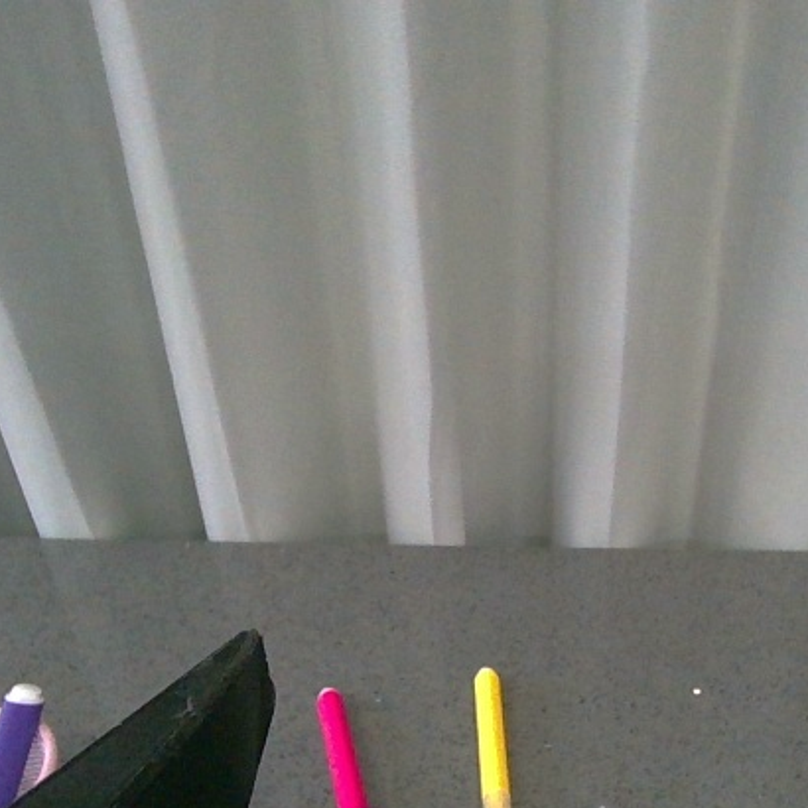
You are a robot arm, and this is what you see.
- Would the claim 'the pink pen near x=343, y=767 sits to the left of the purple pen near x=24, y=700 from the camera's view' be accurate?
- no
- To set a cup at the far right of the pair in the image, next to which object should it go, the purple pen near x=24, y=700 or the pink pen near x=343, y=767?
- the pink pen
